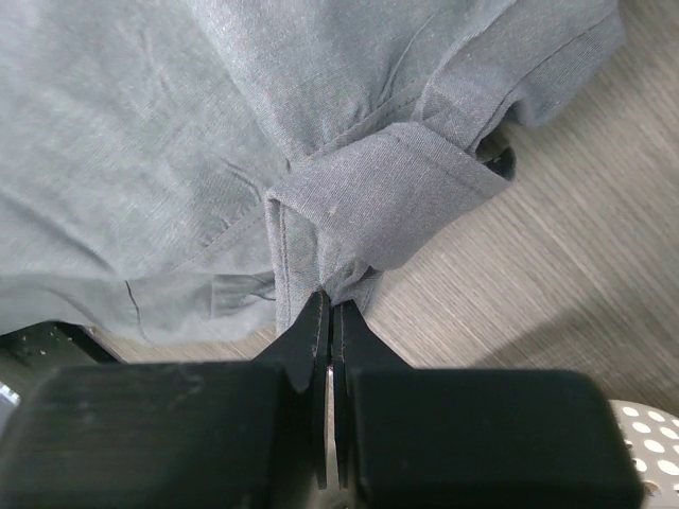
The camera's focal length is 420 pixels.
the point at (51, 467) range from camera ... 30mm.
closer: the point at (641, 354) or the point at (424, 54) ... The point at (424, 54).
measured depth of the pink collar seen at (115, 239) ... Not in the image.
